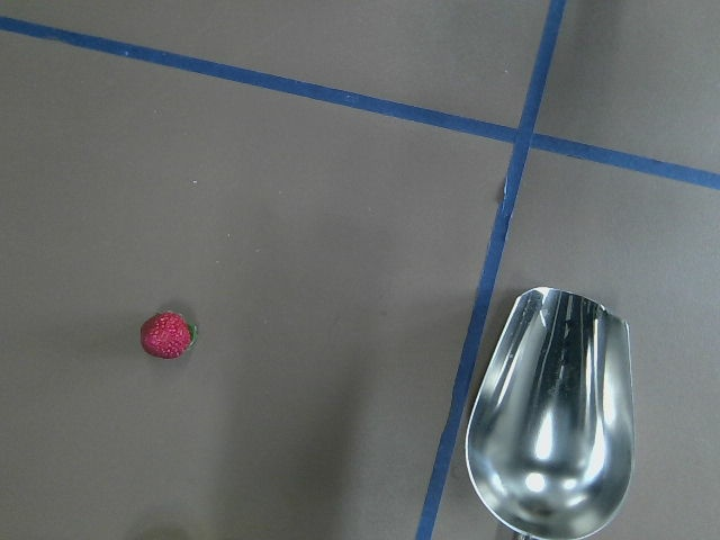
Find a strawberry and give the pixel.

(167, 335)

